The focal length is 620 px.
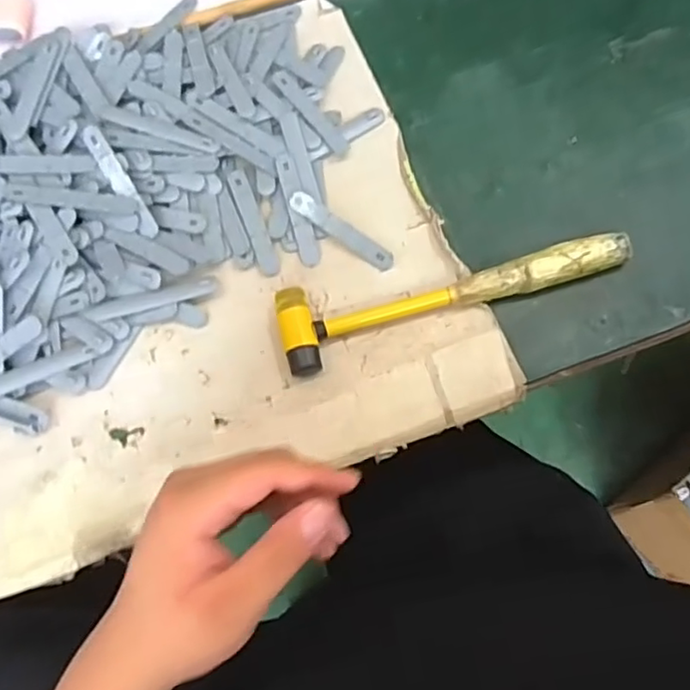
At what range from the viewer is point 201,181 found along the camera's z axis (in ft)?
1.602

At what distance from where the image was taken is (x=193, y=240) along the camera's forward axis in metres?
0.479

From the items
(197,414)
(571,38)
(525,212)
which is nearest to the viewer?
(197,414)

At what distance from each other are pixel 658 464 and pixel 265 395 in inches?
37.28

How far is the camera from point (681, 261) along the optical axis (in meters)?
0.474

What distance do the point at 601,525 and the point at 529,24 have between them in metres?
0.463

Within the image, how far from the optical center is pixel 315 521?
289 millimetres

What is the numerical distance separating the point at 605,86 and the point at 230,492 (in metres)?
0.479

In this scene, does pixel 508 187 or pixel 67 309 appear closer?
pixel 67 309

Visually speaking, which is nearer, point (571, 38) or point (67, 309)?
point (67, 309)

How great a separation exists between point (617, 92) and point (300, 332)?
0.355 m

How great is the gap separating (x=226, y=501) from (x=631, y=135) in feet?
1.476

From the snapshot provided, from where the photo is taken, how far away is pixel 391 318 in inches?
18.28

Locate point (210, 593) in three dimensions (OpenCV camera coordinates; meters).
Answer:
(-0.061, 0.113, 0.280)

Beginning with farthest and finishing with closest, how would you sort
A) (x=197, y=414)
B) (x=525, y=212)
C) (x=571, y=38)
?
(x=571, y=38)
(x=525, y=212)
(x=197, y=414)

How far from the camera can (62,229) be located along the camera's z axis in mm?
457

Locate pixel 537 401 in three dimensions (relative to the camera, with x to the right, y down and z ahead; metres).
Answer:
(0.378, 0.111, 1.212)

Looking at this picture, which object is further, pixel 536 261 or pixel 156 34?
pixel 156 34

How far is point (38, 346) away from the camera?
0.447 meters

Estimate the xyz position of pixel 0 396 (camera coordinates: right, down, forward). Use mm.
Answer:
(-244, 36, 437)

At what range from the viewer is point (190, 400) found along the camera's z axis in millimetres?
448

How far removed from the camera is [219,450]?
0.435 m

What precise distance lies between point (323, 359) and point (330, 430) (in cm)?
5.3
